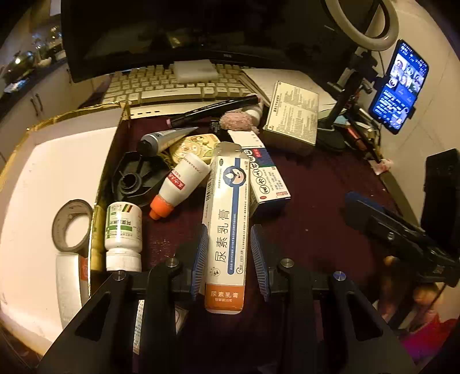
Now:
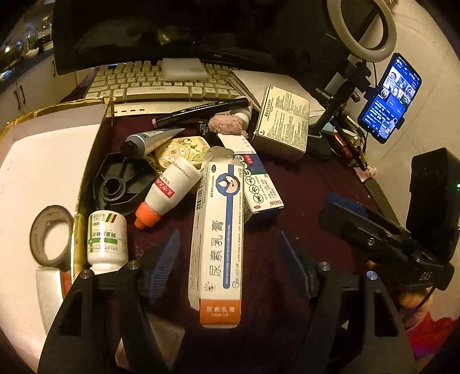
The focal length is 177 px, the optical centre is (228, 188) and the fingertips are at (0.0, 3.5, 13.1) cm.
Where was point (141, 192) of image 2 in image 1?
[155, 185]
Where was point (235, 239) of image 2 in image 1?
[240, 227]
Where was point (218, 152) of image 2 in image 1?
[226, 147]
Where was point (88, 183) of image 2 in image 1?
[107, 179]
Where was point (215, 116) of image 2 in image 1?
[226, 114]
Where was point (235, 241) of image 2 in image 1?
[240, 229]
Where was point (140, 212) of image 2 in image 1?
[154, 204]
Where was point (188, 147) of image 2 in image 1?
[200, 144]
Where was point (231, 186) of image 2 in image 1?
[238, 178]
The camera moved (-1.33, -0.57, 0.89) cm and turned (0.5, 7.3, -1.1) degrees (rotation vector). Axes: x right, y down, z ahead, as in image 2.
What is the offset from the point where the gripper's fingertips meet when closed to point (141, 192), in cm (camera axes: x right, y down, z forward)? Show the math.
In image 1: (155, 185)
Lens distortion: too large to triangulate
Depth ≈ 13.4 cm
Right of the camera ≈ -7.1 cm
Down from the camera ≈ 0.3 cm
Offset = (right, down, depth) − fingertips = (-7.1, 0.3, 13.4) − (0.0, 3.5, 13.1) = (-7.1, -3.2, 0.3) cm
Between the fingers? no
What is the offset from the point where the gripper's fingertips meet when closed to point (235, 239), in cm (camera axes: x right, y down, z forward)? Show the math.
In image 1: (240, 227)
Lens distortion: small
With the camera's turn undone = (240, 227) rotated by (-0.5, -7.3, 1.1) degrees = (217, 229)
Parallax in x = 217 − 235 = -18 px
Pixels from centre = 217 − 228 = -11 px
Depth = (focal length × move right − pixels from centre × move ahead) / parallax = (177 × (-1.33) − (-11) × 0.89) / (-18) = (-235.41 − (-9.79)) / (-18) = -225.62 / (-18) = 12.5 cm
Right of the camera = (x − centre x) × depth / focal length = (235 − 228) × 12.5 / 177 = 0.5 cm
Down from the camera = (y − centre y) × depth / focal length = (239 − 188) × 12.5 / 177 = 3.6 cm
Offset = (right, down, depth) − fingertips = (0.5, 3.6, 12.5) − (0.0, 3.5, 13.1) = (0.5, 0.1, -0.6) cm
Between the fingers? yes
